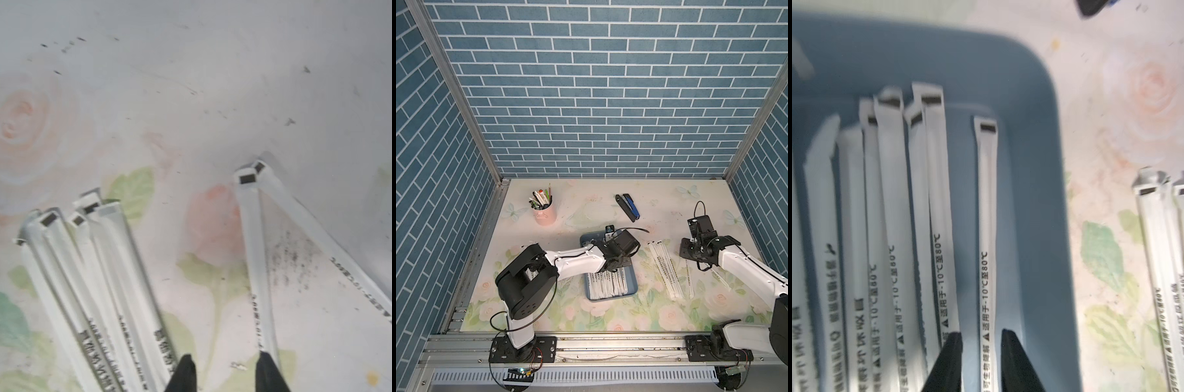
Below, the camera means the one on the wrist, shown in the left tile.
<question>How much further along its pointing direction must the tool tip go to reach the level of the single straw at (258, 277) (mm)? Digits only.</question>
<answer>64</answer>
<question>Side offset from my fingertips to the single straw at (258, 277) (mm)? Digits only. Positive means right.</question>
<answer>24</answer>
